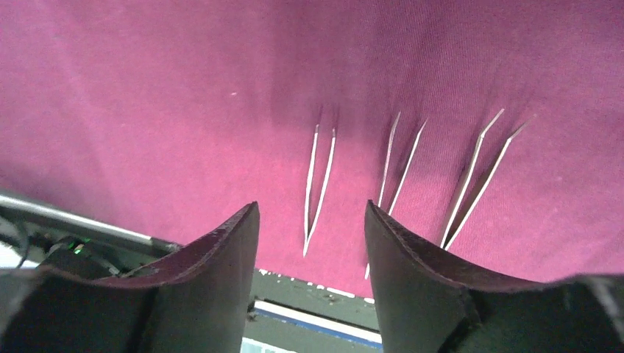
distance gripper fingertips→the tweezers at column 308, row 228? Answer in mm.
49 millimetres
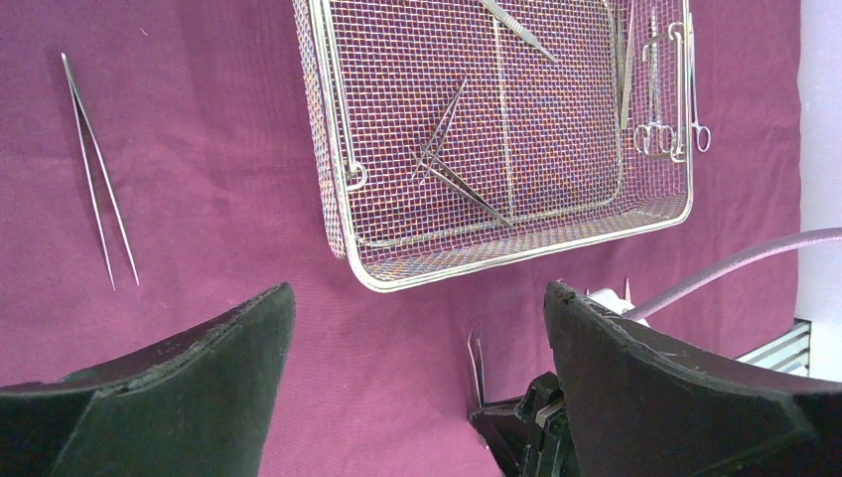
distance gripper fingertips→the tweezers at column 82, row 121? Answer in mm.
226 millimetres
